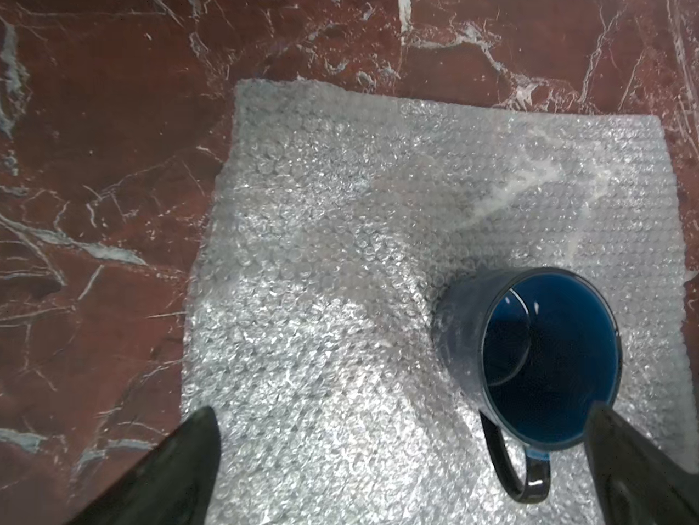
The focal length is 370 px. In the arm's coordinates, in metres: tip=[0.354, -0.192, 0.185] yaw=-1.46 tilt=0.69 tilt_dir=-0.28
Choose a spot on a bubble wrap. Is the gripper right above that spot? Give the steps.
Bubble wrap: at (375, 197)
Spot straight below the gripper: (328, 330)
Error right in the picture ~ 0.032 m
Error up in the picture ~ 0.088 m
Picture right, in the arm's axes = (cos(yaw), sin(yaw)) = (cos(-1.46), sin(-1.46)) = (0.111, -0.994)
Picture up, in the arm's axes = (-sin(yaw), cos(yaw)) = (0.994, 0.111)
Move = error right * picture right + error up * picture up = 0.032 * (0.111, -0.994) + 0.088 * (0.994, 0.111) = (0.091, -0.022) m
New position = tip + move = (0.354, -0.192) + (0.091, -0.022) = (0.445, -0.214) m
Distance to move = sqrt(0.091**2 + (-0.022)**2) = 0.094 m
Lined up (within 0.02 m)? 0.094 >= 0.02, so no
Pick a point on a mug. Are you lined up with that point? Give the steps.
Mug: at (525, 330)
Spot straight below the gripper: (328, 330)
Error right in the picture ~ 0.147 m
Error up in the picture ~ -0.004 m
Picture right, in the arm's axes = (cos(yaw), sin(yaw)) = (cos(-1.46), sin(-1.46)) = (0.111, -0.994)
Picture up, in the arm's axes = (-sin(yaw), cos(yaw)) = (0.994, 0.111)
Move = error right * picture right + error up * picture up = 0.147 * (0.111, -0.994) + (-0.004) * (0.994, 0.111) = (0.012, -0.147) m
New position = tip + move = (0.354, -0.192) + (0.012, -0.147) = (0.366, -0.339) m
Distance to move = sqrt(0.012**2 + (-0.147)**2) = 0.147 m
Lined up (within 0.02 m)? 0.147 >= 0.02, so no
